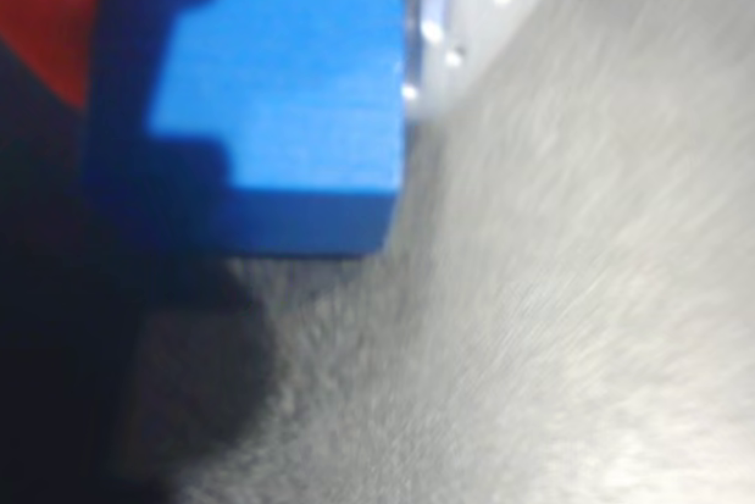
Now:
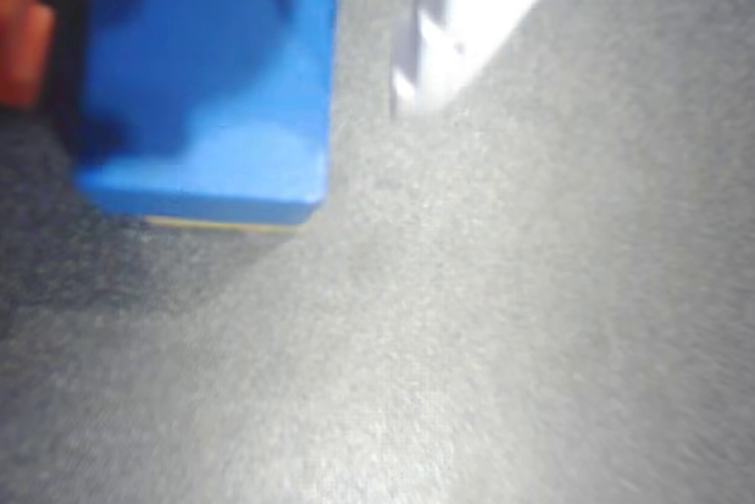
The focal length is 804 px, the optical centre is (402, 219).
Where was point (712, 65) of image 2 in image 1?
out of view
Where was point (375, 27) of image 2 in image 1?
out of view
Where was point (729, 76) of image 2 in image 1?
out of view
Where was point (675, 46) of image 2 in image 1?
out of view
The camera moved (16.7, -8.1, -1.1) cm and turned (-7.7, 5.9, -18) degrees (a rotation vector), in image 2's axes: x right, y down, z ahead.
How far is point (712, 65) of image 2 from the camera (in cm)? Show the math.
In image 1: out of view, so can't triangulate
Estimated depth ≈ 18.1 cm
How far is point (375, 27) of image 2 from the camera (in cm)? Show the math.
In image 1: out of view, so can't triangulate
Estimated depth ≈ 16.6 cm
